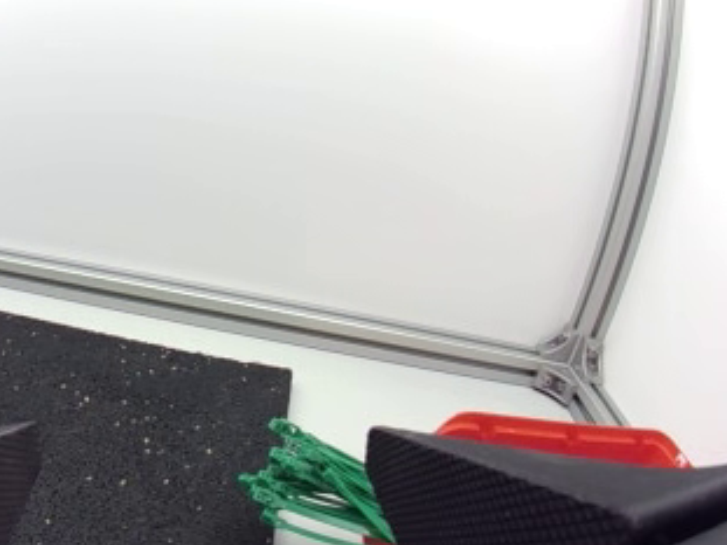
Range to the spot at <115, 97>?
53.3 centimetres
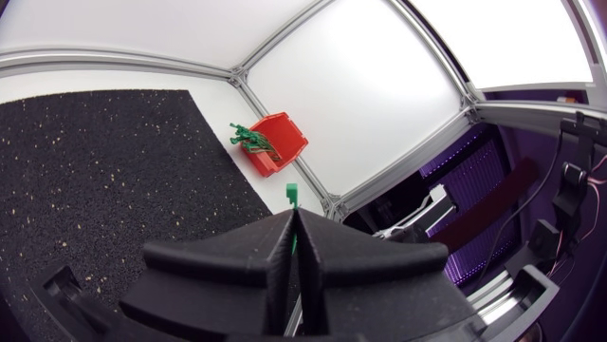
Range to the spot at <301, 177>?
87.1 centimetres
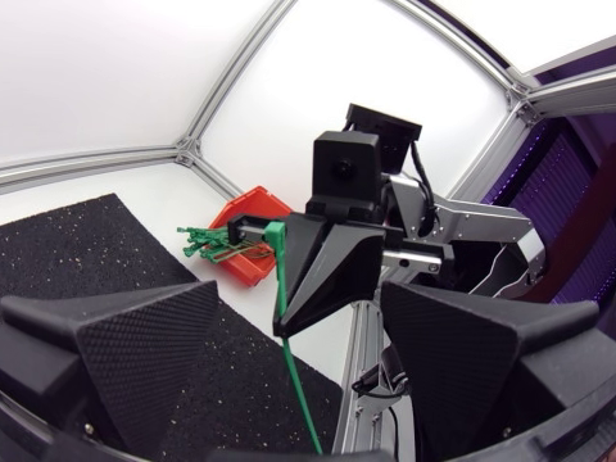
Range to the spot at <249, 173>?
82.4 centimetres
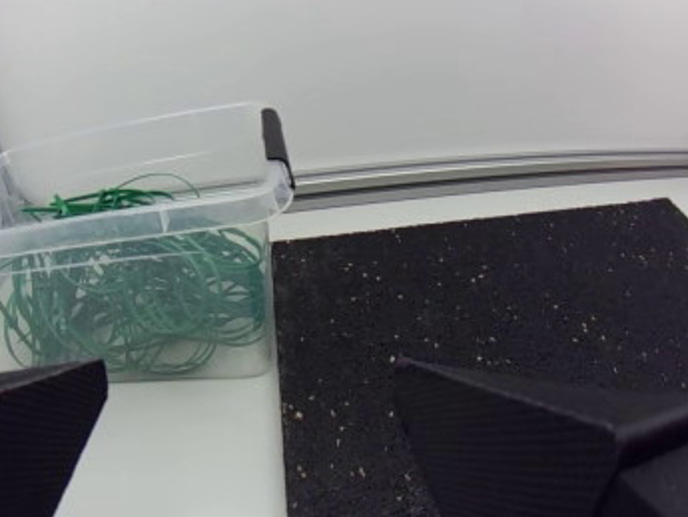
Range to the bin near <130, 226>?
23.4 centimetres
